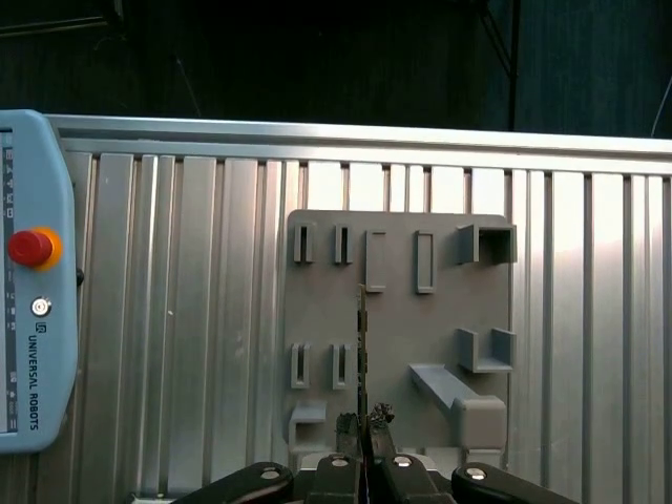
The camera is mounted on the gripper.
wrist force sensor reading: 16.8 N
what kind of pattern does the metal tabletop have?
long parallel ridges and grooves
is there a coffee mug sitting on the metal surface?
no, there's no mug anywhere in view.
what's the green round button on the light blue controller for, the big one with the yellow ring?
the big button with the yellow ring is actually red, not green, and it looks like an emergency stop.
Is it the point at [417, 466] or the point at [189, 315] that's farther from the camera?
The point at [189, 315]
How far back from the point at [490, 156] is the point at [81, 34] along the optical axis?
Approximately 770 mm
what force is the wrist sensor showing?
16.8 N
